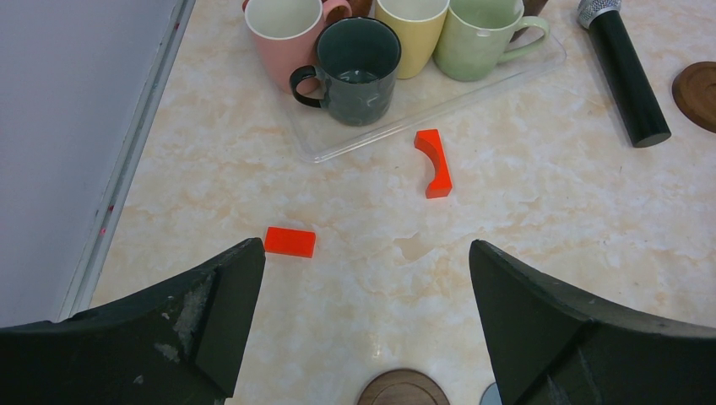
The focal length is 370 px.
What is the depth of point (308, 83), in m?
0.402
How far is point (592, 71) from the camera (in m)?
0.487
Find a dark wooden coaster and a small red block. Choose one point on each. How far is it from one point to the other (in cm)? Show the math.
Dark wooden coaster: pixel (694, 83), depth ~ 47.0 cm
Small red block: pixel (291, 242), depth ~ 38.0 cm
Gap across the image ~ 54.3 cm
Depth gap = 47.0 - 38.0 = 9.0 cm
Straight-line distance = sqrt(gap across the image**2 + depth gap**2) = sqrt(54.3**2 + 9.0**2) = 55.0 cm
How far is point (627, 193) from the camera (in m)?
0.419
